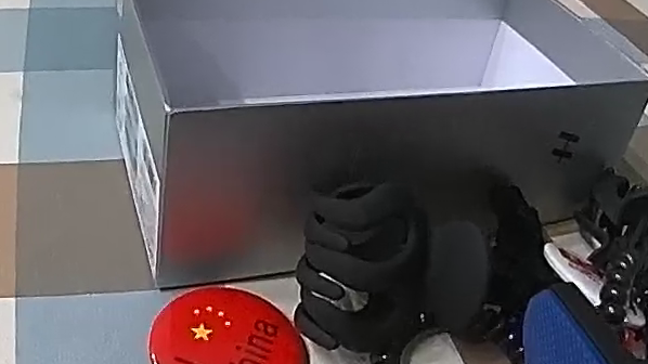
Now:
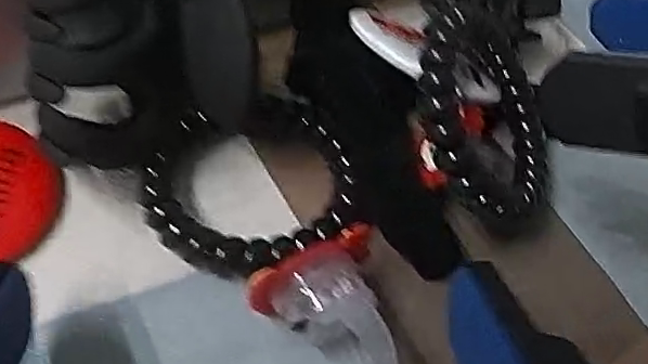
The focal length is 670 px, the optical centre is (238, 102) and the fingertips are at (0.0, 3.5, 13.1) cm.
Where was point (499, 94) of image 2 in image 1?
[643, 320]
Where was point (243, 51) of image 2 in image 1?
[479, 275]
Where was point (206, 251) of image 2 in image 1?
out of view
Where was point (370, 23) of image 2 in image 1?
[558, 255]
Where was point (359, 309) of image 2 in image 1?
out of view
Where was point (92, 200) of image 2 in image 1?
out of view
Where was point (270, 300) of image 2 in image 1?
out of view
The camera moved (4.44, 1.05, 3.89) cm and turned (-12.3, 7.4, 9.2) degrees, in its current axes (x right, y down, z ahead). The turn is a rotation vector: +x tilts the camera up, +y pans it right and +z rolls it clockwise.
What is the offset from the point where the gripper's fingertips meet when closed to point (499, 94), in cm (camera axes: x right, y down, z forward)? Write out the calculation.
Same point in image 1: (643, 320)
Lens distortion: too large to triangulate
Depth ≈ 16.1 cm
Right of the camera ≈ 6.6 cm
Down from the camera ≈ -0.2 cm
Offset = (right, down, depth) - fingertips = (6.6, -0.2, 16.1) - (0.0, 3.5, 13.1) = (6.6, -3.7, 3.0) cm
Between the fingers? no
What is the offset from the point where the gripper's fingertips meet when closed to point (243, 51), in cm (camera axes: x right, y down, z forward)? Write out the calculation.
Same point in image 1: (479, 275)
Lens distortion: too large to triangulate
Depth ≈ 13.7 cm
Right of the camera = (x - centre x) × depth / focal length = (243 - 238) × 13.7 / 670 = 0.1 cm
Down from the camera = (y - centre y) × depth / focal length = (51 - 102) × 13.7 / 670 = -1.0 cm
Offset = (right, down, depth) - fingertips = (0.1, -1.0, 13.7) - (0.0, 3.5, 13.1) = (0.1, -4.5, 0.6) cm
Between the fingers? no
